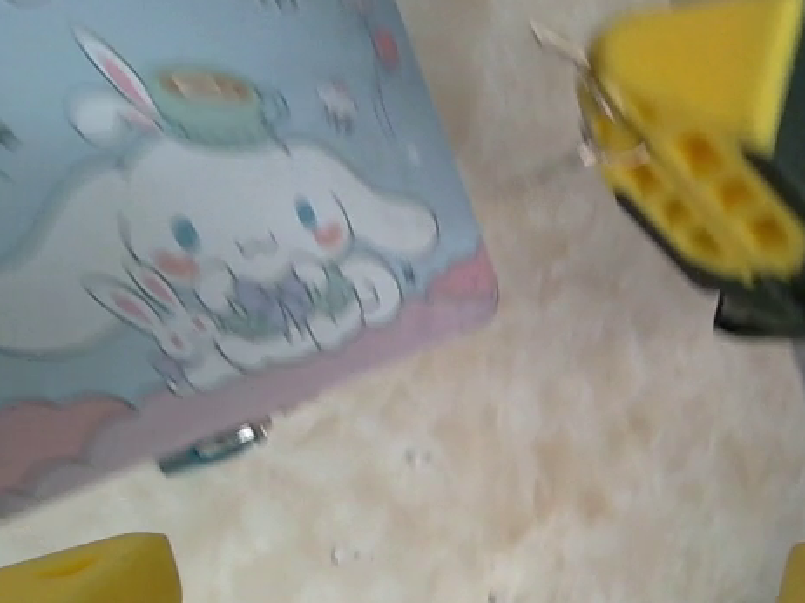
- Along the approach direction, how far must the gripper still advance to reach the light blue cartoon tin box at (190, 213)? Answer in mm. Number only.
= 88
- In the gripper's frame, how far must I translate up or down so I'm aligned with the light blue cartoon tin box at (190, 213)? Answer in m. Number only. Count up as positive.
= 0.024
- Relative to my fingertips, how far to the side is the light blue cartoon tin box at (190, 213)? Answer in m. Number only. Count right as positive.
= -0.069
